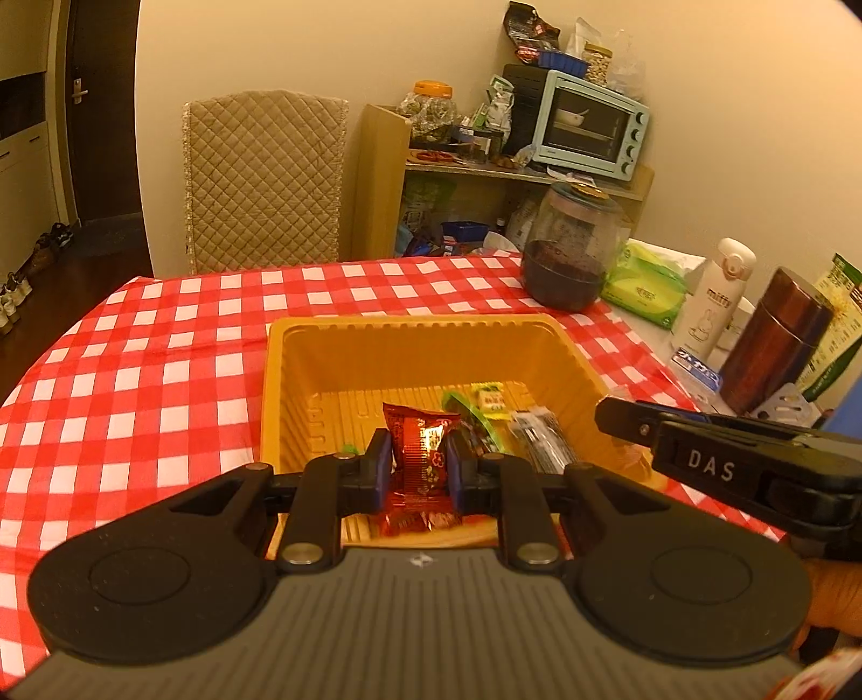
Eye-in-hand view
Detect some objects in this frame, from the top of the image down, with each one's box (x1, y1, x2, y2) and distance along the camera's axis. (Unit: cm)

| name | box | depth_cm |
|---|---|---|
| plastic jar | [582, 43, 613, 86] | 93.2 |
| toaster oven | [503, 64, 650, 180] | 104.1 |
| plastic jar | [397, 80, 457, 143] | 99.4 |
| beige quilted chair | [183, 90, 348, 274] | 90.9 |
| glass jar | [521, 182, 628, 312] | 46.9 |
| white thermos bottle | [671, 238, 756, 361] | 45.9 |
| green snack packet | [601, 241, 687, 329] | 55.1 |
| yellow plastic bin | [261, 314, 653, 547] | 35.1 |
| small yellow packet | [471, 382, 510, 421] | 36.1 |
| green snack packet | [441, 391, 506, 453] | 30.3 |
| silver plastic packet | [509, 407, 578, 474] | 32.4 |

